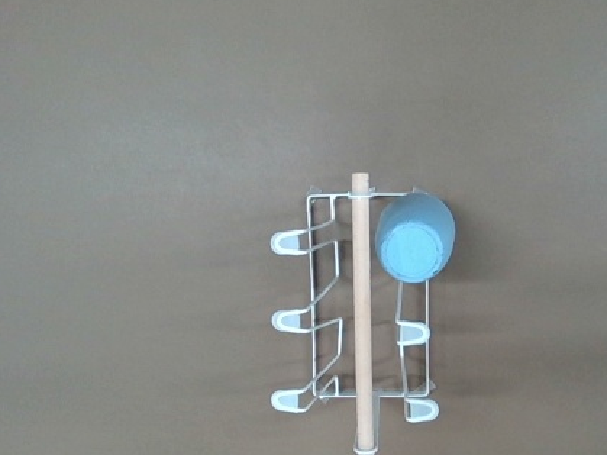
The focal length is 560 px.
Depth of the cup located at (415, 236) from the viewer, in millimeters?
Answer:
The cup located at (415, 236) sits about 464 mm away.
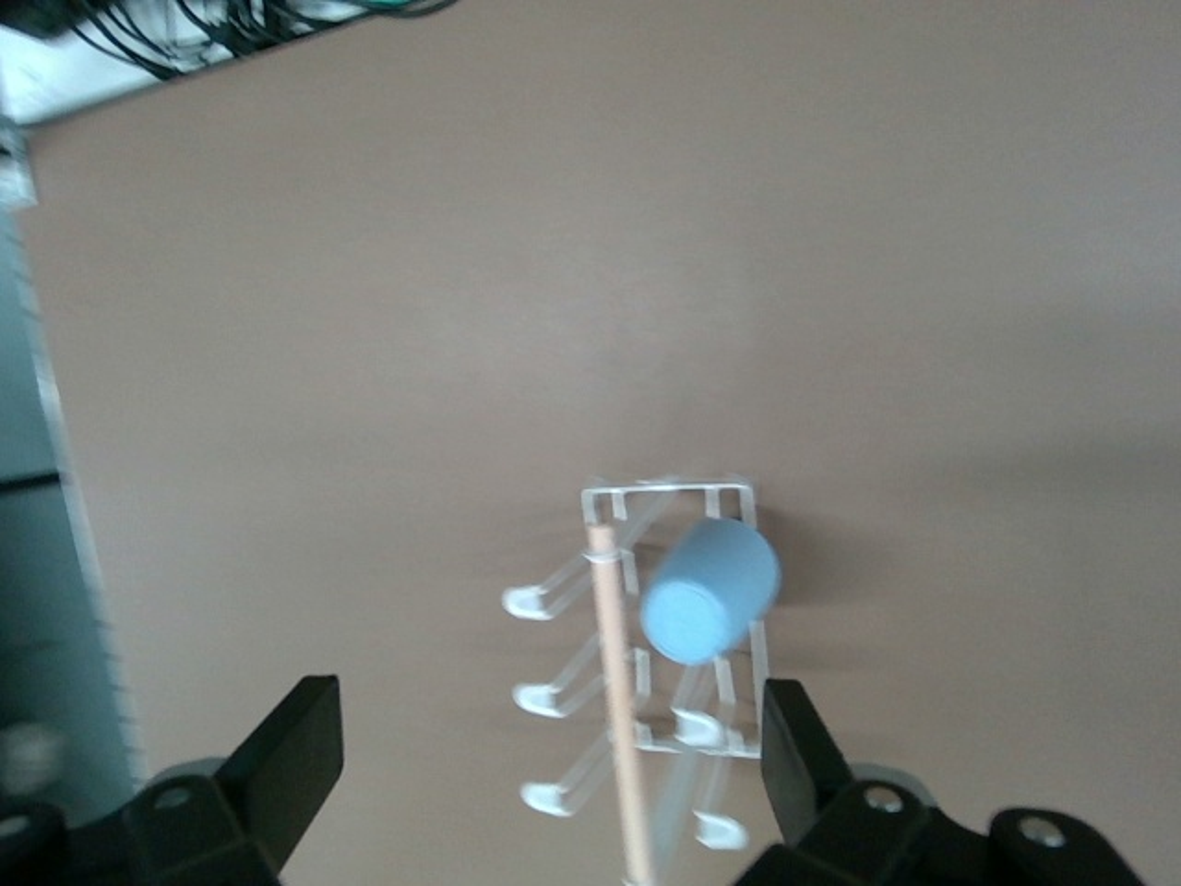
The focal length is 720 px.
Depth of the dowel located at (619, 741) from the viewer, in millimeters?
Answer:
The dowel located at (619, 741) sits about 431 mm away.
